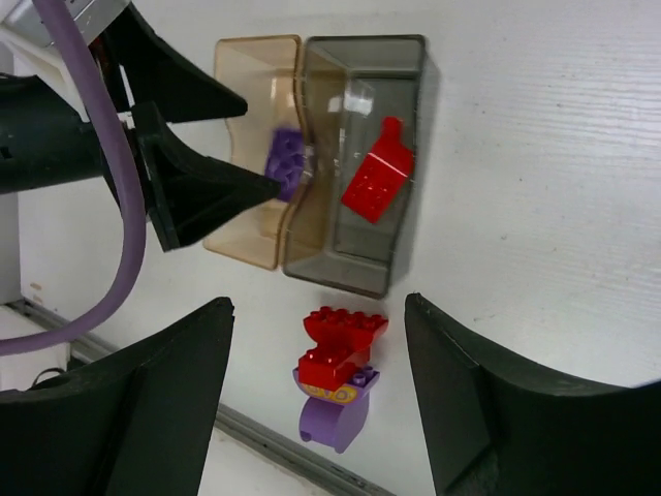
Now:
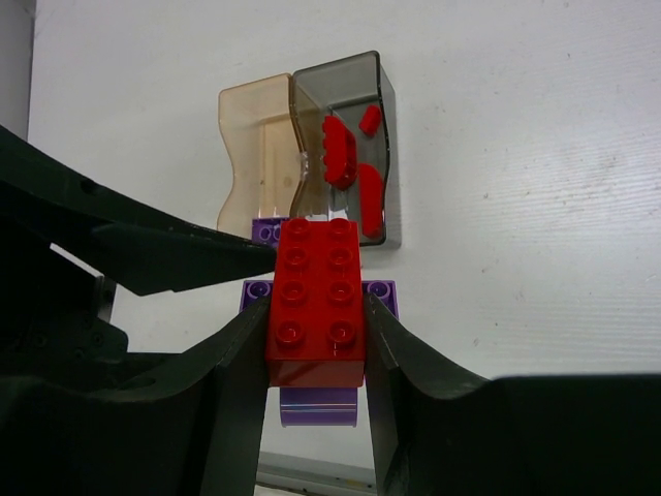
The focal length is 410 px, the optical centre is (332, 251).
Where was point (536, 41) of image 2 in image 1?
[642, 40]
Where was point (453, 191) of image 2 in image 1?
[467, 220]
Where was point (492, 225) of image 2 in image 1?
[500, 274]
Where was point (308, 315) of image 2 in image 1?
moved
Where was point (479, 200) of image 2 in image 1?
[494, 241]
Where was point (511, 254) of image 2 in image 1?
[512, 313]
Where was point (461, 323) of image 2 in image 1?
hidden
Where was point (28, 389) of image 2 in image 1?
on the gripper
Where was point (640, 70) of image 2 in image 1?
out of view
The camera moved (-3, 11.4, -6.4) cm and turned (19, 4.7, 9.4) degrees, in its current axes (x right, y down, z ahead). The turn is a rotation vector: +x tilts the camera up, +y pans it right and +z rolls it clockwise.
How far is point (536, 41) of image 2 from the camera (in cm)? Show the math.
Same point in image 1: (642, 40)
Lens distortion: small
Corrected for the turn = (642, 40) rotated by (-19, -4.7, -9.4) degrees = (540, 161)
Disparity in y = 161 - 41 = 120 px
Pixels from centre = 161 - 251 = -90 px
Depth = (focal length × move down - pixels from centre × move ahead) / disparity = (410 × 11.4 - (-90) × (-6.4)) / 120 = (4674 - 576) / 120 = 4098 / 120 = 34.1 cm
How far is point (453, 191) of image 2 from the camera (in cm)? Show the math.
Same point in image 1: (467, 220)
Lens distortion: small
Corrected for the turn = (467, 220) rotated by (-19, -4.7, -9.4) degrees = (437, 338)
Disparity in y = 338 - 191 = 147 px
Pixels from centre = 338 - 251 = 87 px
Depth = (focal length × move down - pixels from centre × move ahead) / disparity = (410 × 11.4 - 87 × (-6.4)) / 147 = (4674 - (-556.8)) / 147 = 5230.8 / 147 = 35.6 cm
